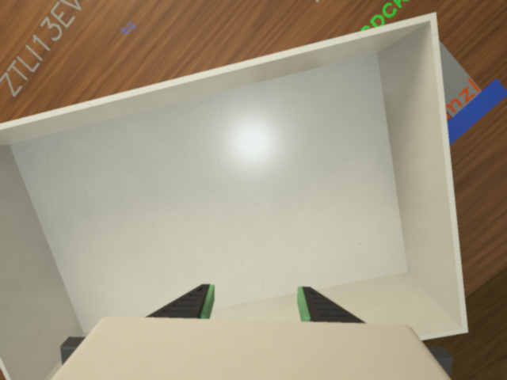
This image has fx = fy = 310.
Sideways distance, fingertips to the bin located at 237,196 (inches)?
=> Left by 0.6 in.
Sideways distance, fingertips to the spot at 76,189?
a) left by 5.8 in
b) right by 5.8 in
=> a) left by 5.8 in
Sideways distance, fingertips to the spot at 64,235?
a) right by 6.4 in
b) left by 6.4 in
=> b) left by 6.4 in
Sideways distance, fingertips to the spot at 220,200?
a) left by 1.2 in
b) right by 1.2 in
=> a) left by 1.2 in
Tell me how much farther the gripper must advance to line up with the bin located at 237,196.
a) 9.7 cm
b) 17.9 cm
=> a) 9.7 cm
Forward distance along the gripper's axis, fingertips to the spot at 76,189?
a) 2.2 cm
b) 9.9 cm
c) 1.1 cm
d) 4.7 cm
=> b) 9.9 cm
